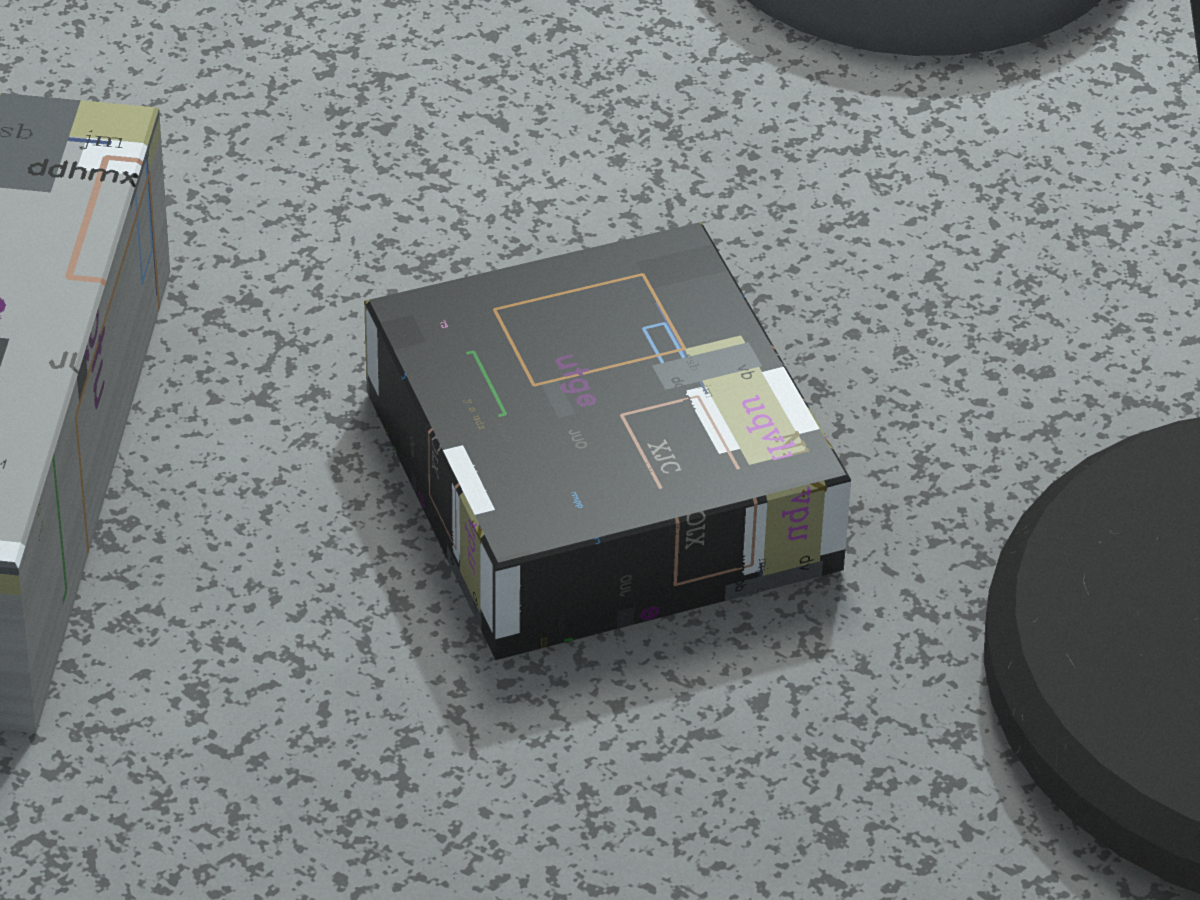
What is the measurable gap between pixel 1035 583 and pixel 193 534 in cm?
16.6

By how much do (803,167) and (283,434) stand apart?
13.7 cm

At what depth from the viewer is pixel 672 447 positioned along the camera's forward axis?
83.9 centimetres

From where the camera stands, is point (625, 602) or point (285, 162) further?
point (285, 162)

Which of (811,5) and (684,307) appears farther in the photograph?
(811,5)

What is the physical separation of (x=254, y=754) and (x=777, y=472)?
0.372 ft

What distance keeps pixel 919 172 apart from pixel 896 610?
0.131 m

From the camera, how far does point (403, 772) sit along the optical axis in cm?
81.4

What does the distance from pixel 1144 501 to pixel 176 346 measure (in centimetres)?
20.2

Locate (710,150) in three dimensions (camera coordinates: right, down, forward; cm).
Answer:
(2.4, -6.5, 94.4)

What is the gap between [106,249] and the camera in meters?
0.848

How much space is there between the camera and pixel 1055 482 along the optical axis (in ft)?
2.797

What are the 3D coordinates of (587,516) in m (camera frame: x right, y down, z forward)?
(-0.002, 0.013, 0.826)

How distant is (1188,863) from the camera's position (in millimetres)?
786

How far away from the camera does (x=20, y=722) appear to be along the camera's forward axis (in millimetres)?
817

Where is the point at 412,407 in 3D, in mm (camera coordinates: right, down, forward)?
(-37, -8, 850)

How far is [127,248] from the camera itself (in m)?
0.861

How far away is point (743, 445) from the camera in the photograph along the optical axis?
0.840 m

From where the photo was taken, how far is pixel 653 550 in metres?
0.829

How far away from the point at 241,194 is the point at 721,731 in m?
0.182

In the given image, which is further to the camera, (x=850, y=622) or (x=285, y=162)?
(x=285, y=162)
